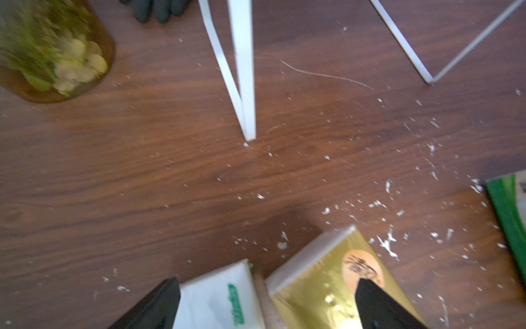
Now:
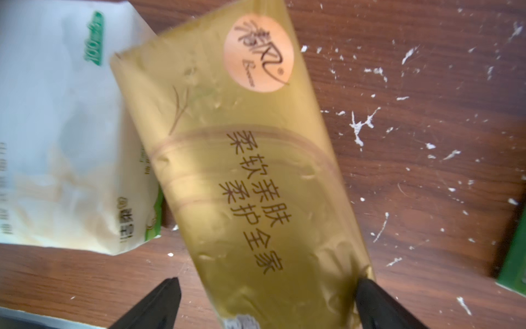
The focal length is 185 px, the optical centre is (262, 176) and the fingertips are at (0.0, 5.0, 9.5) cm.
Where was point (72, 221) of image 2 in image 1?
out of view
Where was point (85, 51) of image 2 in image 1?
[233, 319]
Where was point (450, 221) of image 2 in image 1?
[479, 280]
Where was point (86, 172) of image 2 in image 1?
out of view
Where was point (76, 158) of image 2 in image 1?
out of view
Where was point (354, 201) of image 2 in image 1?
[415, 300]
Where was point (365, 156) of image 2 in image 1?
[403, 263]
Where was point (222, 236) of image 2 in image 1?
out of view
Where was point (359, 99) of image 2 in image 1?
[377, 225]
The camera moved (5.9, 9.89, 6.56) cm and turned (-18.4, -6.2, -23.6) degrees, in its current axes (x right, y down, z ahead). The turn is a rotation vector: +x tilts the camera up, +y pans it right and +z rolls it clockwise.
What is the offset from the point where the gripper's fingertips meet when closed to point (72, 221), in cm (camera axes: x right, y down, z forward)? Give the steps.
Same point in image 1: out of view, so can't triangulate
Depth ≈ 9.9 cm
Right of the camera ≈ -10.3 cm
Down from the camera ≈ 2.2 cm
Offset = (right, down, depth) - fingertips = (-10.3, 2.2, 9.9) - (0.0, 5.0, 9.5) = (-10.3, -2.8, 0.4) cm
Is that point where the fingertips would close? no
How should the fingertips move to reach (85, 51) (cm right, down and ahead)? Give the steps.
Same point in image 1: (233, 319)
Lens distortion: small, but non-square pixels can throw off triangulation
Depth ≈ 9.8 cm
Right of the camera ≈ -9.5 cm
Down from the camera ≈ -6.2 cm
Offset = (right, down, depth) - fingertips = (-9.5, -6.2, 9.8) - (0.0, 5.0, 9.5) = (-9.5, -11.2, 0.3) cm
Is that point where the fingertips would close? no
